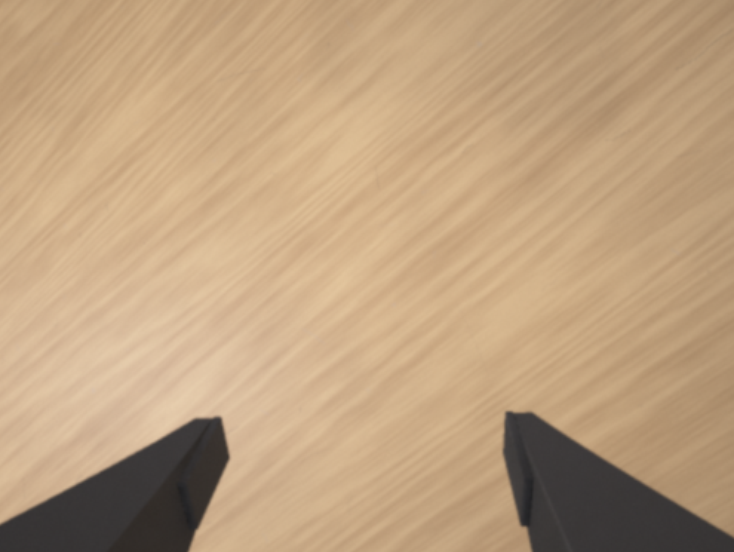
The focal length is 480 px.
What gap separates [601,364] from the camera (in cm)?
16.7

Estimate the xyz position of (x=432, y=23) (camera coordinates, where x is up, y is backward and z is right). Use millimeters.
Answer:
(107, -199, 28)

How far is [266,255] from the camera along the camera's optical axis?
0.732 ft

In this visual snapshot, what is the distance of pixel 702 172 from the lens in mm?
158

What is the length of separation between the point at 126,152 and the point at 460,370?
20.5cm

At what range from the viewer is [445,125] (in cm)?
19.4

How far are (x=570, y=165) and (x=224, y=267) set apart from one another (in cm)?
15.8

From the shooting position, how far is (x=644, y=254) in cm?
16.3

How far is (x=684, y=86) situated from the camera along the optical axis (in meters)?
0.161

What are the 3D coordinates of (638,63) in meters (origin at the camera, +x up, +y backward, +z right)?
(0.078, -0.167, 0.099)

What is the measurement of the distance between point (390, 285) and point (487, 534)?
0.099m

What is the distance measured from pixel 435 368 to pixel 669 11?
158mm

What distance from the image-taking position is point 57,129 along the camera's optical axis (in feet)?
0.925

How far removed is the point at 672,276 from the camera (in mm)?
160

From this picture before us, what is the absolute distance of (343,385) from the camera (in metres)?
0.205

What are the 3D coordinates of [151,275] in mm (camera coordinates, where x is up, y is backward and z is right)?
(1, -248, -106)
